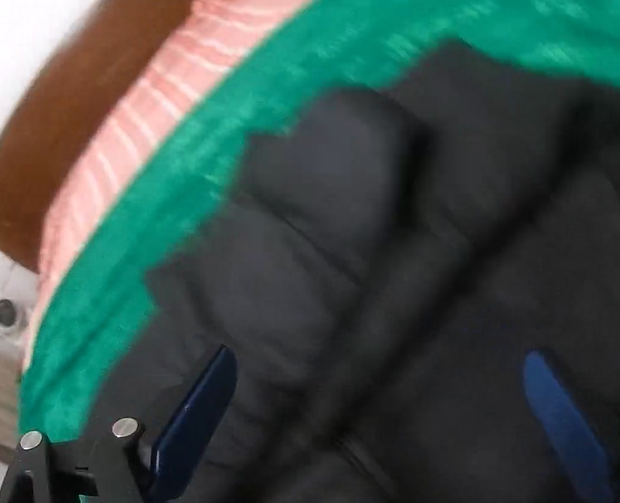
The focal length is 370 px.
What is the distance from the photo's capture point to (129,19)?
1.261m

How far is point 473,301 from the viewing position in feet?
0.486

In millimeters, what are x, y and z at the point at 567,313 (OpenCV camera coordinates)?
(96, 25, 116)

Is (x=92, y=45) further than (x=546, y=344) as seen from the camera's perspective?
Yes

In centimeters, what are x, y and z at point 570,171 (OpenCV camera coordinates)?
(12.4, -3.9, 14.5)

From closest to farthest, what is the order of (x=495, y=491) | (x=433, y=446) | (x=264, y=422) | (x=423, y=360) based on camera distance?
(x=495, y=491)
(x=433, y=446)
(x=423, y=360)
(x=264, y=422)

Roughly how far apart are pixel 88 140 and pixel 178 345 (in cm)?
152.9

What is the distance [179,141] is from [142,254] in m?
0.357

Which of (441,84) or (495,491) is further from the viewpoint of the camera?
(441,84)

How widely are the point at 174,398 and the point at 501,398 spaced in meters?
0.112

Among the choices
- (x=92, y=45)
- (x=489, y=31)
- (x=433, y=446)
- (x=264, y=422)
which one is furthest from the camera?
(x=92, y=45)

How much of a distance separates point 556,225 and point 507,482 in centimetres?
11.1

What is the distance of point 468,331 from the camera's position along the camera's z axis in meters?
0.142

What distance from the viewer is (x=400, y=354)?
0.161 m

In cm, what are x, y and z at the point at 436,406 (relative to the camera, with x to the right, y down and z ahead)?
(4.9, 6.3, 13.6)

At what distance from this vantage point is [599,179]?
0.132m

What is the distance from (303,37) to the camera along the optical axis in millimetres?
659

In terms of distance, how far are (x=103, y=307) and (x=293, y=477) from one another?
0.519m

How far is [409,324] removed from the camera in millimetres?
158

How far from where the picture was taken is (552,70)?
22.6 cm

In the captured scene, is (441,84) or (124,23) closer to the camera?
(441,84)

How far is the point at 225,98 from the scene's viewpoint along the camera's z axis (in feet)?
2.426

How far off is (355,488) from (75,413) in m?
0.529
